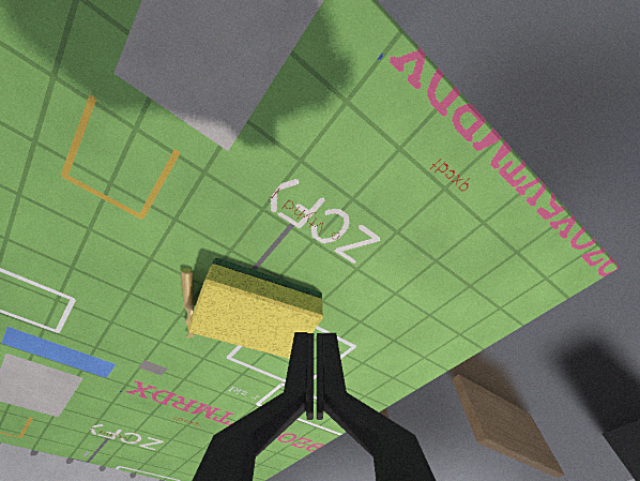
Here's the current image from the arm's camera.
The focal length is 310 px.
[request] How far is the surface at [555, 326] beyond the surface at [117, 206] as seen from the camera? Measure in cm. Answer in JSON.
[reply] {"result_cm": 148.2}
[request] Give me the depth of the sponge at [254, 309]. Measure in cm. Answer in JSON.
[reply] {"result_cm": 21.5}
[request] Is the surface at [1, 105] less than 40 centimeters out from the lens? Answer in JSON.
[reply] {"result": true}
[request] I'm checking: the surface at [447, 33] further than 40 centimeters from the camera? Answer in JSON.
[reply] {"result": true}
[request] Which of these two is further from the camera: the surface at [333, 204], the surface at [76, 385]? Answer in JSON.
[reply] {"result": "surface at [76, 385]"}
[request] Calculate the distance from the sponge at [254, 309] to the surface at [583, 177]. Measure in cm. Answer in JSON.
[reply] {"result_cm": 146.7}
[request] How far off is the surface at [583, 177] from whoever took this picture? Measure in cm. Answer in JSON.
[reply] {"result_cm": 119.0}
